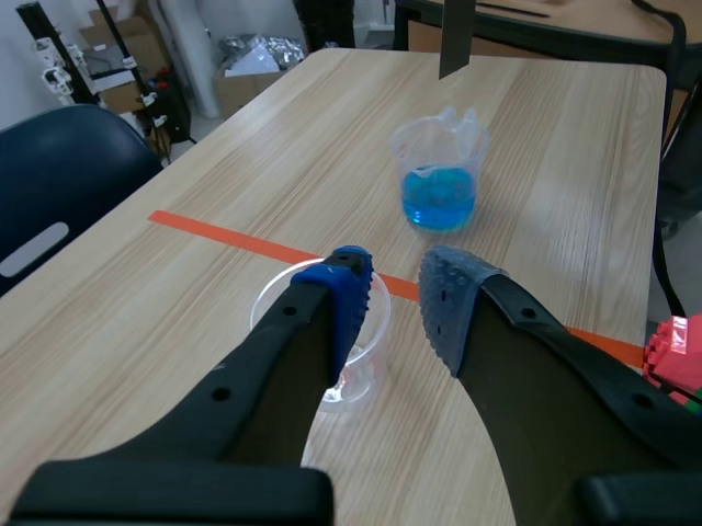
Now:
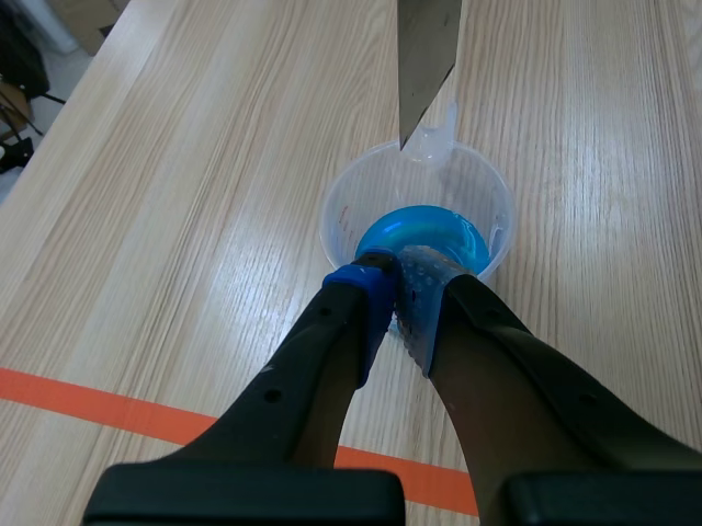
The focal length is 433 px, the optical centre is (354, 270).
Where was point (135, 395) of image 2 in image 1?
[253, 235]
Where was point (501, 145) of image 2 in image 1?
[504, 160]
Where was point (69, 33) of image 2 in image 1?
[217, 106]
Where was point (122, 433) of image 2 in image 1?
[240, 251]
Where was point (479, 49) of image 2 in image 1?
[506, 117]
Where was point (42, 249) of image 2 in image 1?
[213, 168]
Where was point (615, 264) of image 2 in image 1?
[554, 219]
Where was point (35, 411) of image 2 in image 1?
[192, 235]
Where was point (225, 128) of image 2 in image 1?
[340, 131]
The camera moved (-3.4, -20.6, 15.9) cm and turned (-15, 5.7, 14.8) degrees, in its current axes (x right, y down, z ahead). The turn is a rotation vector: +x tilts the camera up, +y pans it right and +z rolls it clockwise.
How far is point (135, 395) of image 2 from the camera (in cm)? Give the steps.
In image 1: (253, 235)
Lens distortion: small
With the camera's turn undone = (253, 235) rotated by (15, -5.7, -14.8) degrees = (179, 150)
Disparity in y = 150 - 395 = -245 px
Pixels from centre = 150 - 270 = -120 px
Depth = (focal length * move down - pixels from centre * move ahead) / disparity = (433 * (-20.6) - (-120) * 15.9) / (-245) = (-8919.8 - (-1908)) / (-245) = -7011.8 / (-245) = 28.6 cm
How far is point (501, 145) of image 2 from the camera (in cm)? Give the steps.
In image 1: (504, 160)
Lens distortion: small
With the camera's turn undone = (504, 160) rotated by (15, -5.7, -14.8) degrees = (421, 0)
Disparity in y = 0 - 145 = -145 px
Pixels from centre = 0 - 270 = -270 px
Depth = (focal length * move down - pixels from centre * move ahead) / disparity = (433 * (-20.6) - (-270) * 15.9) / (-145) = (-8919.8 - (-4293)) / (-145) = -4626.8 / (-145) = 31.9 cm
